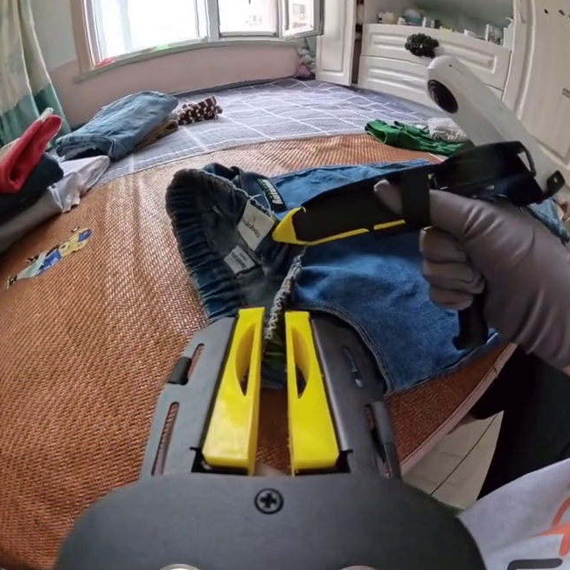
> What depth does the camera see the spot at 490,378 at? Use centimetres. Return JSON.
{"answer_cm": 24}
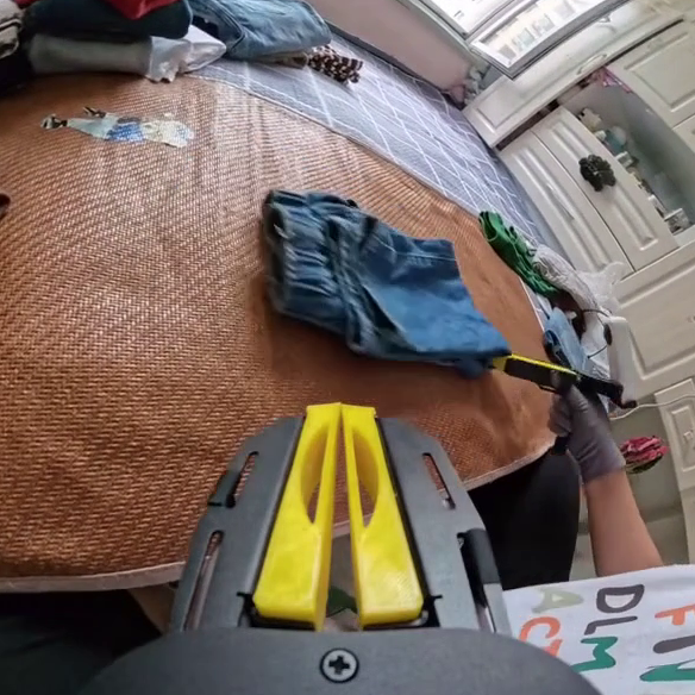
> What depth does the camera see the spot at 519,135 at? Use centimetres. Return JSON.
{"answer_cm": 196}
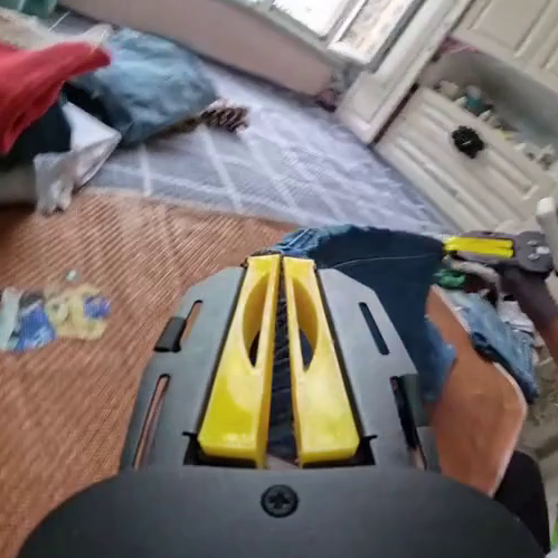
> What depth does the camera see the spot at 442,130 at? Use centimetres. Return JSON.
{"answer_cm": 185}
